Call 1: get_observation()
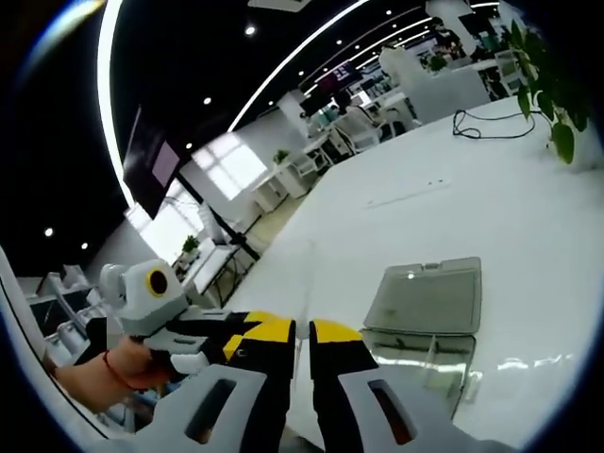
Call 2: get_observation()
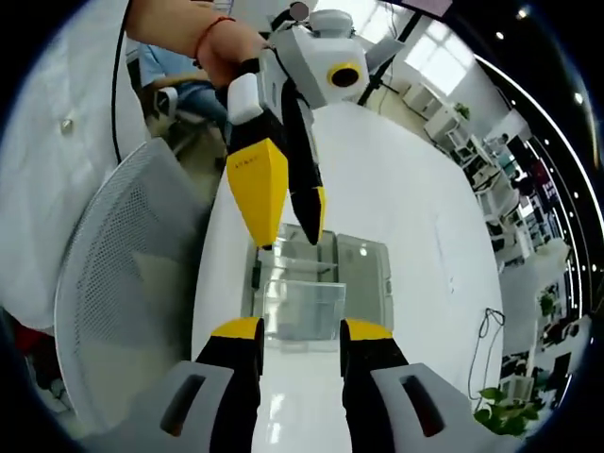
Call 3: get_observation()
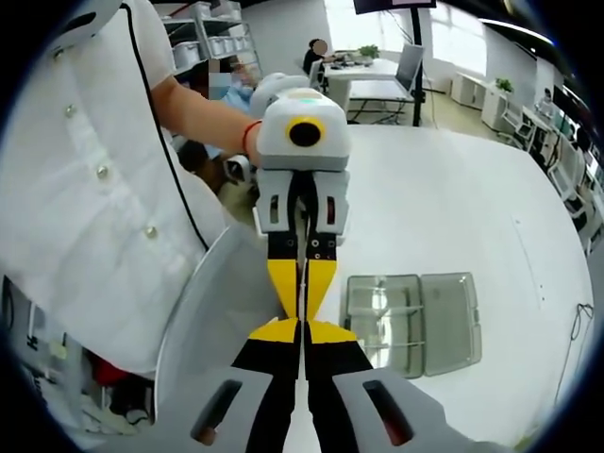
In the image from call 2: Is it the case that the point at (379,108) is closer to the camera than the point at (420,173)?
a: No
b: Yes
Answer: a
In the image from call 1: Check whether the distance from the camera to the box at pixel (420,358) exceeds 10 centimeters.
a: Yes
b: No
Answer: a
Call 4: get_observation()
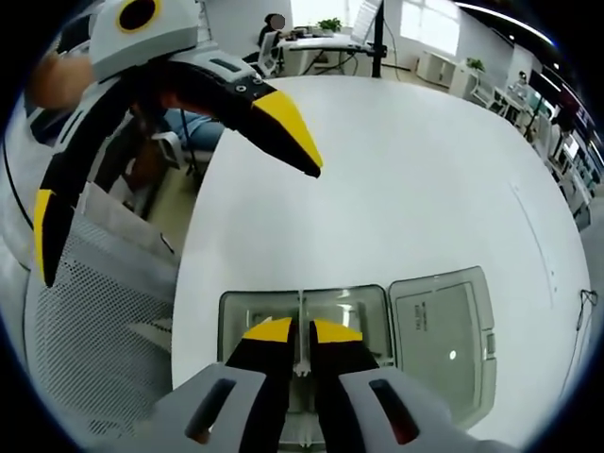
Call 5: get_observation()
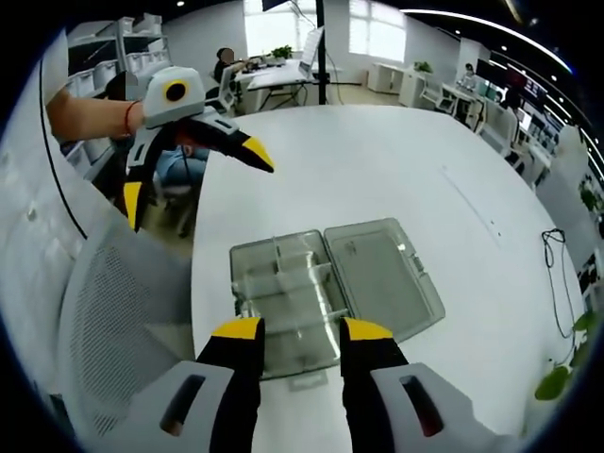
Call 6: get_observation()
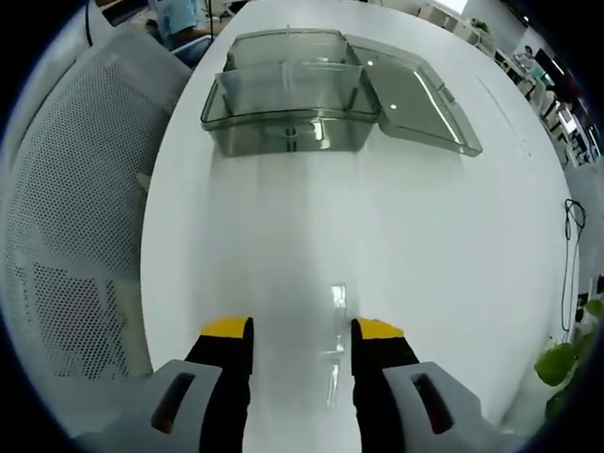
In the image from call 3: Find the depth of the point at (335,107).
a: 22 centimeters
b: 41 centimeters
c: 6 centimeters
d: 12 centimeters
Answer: d
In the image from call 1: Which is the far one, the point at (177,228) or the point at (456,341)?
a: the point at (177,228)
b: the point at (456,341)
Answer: a
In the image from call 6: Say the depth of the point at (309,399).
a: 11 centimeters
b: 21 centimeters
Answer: a
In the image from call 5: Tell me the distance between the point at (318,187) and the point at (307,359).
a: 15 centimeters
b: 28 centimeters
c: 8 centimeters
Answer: b
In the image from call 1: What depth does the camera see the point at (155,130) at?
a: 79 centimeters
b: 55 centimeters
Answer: b
